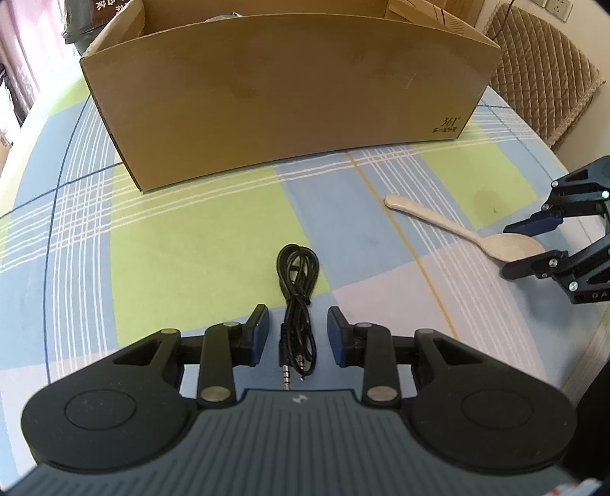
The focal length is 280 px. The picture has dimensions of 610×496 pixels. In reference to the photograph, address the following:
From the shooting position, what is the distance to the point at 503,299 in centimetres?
17.8

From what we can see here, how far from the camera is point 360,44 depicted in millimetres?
138

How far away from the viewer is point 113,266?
0.165m

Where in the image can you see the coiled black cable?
(297, 305)

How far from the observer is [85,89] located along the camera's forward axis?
0.269 meters

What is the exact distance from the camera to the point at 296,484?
37 millimetres

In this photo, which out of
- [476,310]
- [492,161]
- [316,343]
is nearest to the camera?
[316,343]

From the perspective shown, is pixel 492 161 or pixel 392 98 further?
pixel 492 161

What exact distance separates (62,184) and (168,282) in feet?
0.541

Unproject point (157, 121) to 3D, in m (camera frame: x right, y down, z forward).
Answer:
(-0.084, -0.073, 0.140)

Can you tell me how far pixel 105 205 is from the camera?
187 mm

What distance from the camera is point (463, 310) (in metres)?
0.172

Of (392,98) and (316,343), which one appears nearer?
(316,343)

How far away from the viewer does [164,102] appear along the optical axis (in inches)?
5.18

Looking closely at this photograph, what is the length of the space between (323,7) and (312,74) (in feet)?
0.668

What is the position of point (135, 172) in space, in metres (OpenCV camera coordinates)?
(-0.115, -0.051, 0.170)

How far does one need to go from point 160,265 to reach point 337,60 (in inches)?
6.67

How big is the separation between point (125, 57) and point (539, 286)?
33.5 cm
